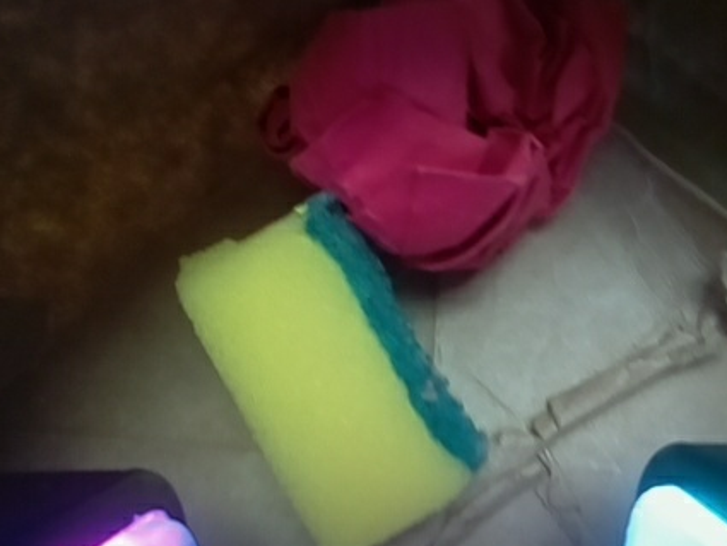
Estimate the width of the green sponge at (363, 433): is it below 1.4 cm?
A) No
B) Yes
A
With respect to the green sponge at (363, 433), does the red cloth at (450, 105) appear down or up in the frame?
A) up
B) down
A
